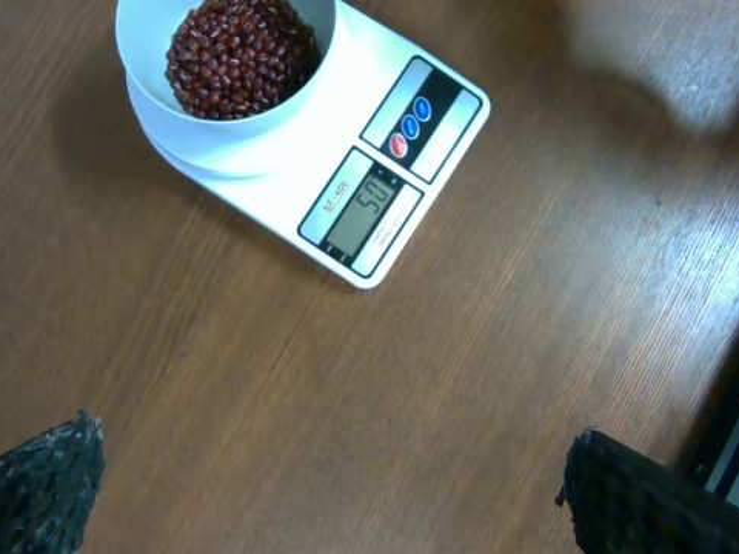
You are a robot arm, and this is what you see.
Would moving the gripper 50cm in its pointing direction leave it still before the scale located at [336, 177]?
no
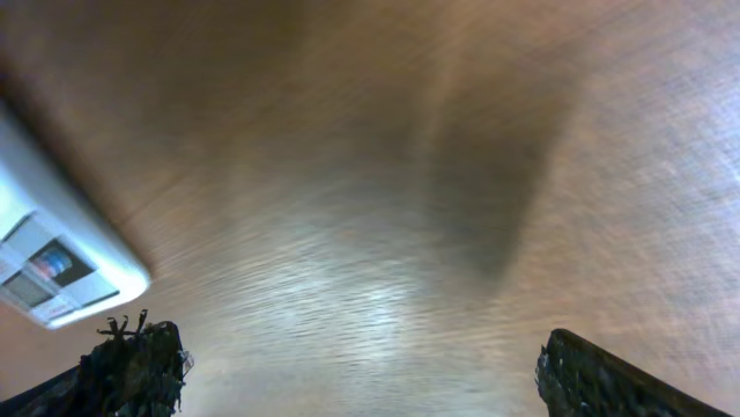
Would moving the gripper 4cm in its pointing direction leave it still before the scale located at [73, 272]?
yes
